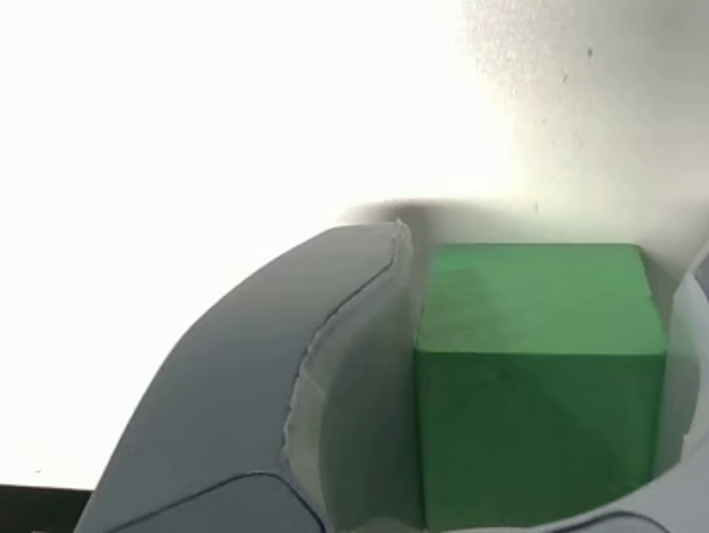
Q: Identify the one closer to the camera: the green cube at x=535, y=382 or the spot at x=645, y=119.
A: The green cube at x=535, y=382.
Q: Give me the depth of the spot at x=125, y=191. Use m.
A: 0.165 meters.
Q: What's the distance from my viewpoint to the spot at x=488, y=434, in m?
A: 0.116 meters.
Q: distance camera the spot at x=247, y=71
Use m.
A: 0.147 meters.
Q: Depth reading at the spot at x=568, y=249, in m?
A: 0.143 meters.
